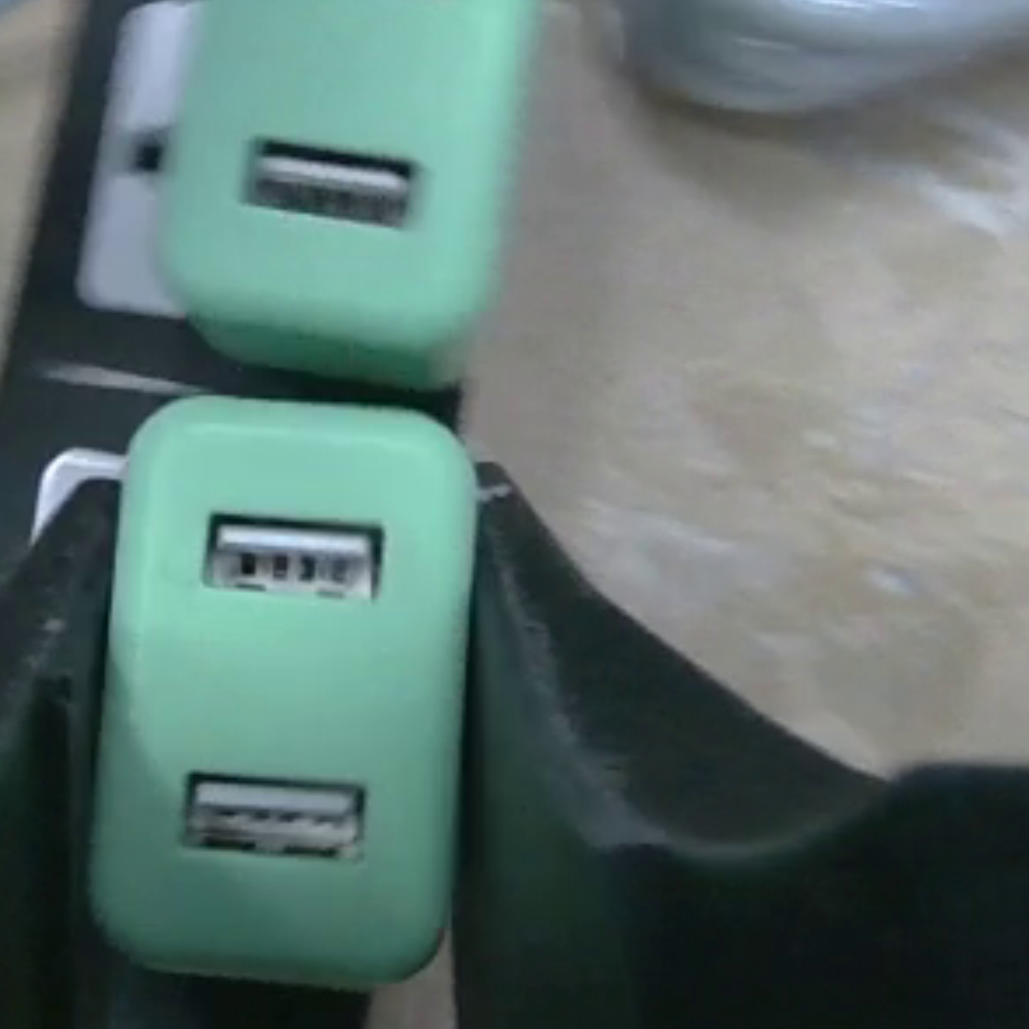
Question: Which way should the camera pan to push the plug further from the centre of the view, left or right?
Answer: right

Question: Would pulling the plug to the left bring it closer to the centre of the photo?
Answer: no

